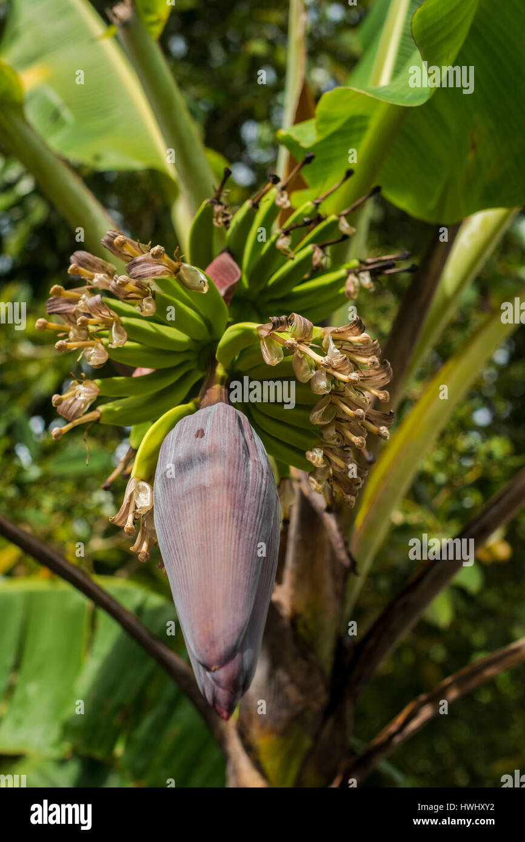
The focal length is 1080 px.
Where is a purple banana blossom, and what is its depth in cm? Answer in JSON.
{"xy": [219, 545], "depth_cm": 79.2}
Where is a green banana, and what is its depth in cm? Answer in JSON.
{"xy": [149, 406], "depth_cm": 98.4}
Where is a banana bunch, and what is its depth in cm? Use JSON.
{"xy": [228, 347], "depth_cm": 92.3}
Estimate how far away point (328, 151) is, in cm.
114.9
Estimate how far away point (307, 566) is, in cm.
117.6
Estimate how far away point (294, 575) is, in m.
1.18
